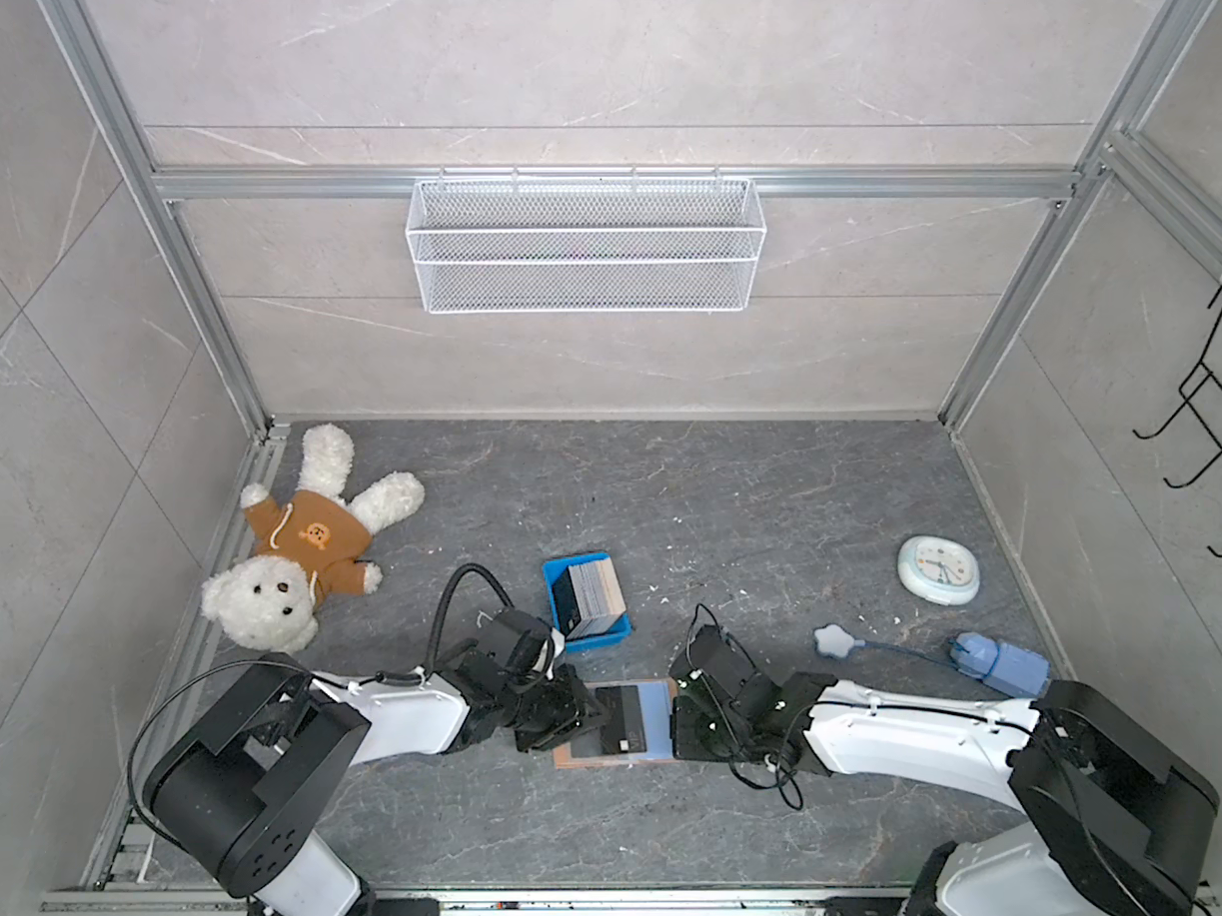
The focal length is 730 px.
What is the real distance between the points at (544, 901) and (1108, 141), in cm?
110.8
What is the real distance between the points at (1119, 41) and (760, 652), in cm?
83.0
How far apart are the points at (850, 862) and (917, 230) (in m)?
0.813
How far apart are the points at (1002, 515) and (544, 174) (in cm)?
88.3
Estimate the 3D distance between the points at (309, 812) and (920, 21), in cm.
98.1
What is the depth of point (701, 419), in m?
1.249
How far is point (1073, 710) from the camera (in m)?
0.472
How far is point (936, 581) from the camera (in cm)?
100.1
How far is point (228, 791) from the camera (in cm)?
45.7
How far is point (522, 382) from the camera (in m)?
1.208
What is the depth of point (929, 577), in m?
1.002
